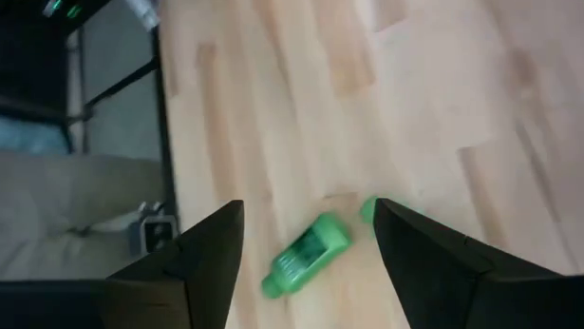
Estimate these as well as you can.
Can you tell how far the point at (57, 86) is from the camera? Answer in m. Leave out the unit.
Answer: 2.244
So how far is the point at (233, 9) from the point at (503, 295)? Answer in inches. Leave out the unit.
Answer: 16.4
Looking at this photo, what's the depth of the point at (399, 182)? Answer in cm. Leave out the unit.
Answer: 27.2
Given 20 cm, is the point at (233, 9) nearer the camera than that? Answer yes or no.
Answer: No.
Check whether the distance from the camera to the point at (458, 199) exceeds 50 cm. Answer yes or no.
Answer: No.
